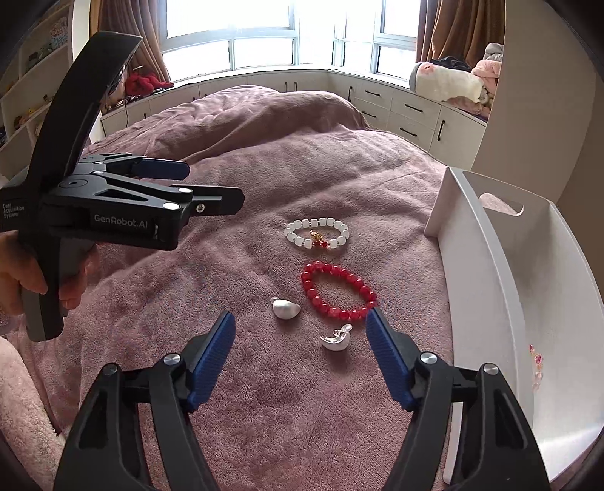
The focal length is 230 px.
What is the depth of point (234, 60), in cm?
154.8
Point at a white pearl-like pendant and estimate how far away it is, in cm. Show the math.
Pixel: (286, 308)
Edges: (272, 305), (297, 314)
Apparent span = sqrt((297 - 272)^2 + (314 - 305)^2) = 27 px
Actual span ≈ 2.4 cm
Distance from the camera = focal length * actual span / apparent span = 230 * 2.4 / 27 = 20.4 cm
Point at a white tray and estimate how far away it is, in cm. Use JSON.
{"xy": [487, 287], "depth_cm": 12.6}
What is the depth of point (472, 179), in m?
0.193
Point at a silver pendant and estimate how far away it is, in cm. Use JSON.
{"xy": [337, 339], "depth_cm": 18.5}
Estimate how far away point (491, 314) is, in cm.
11.3
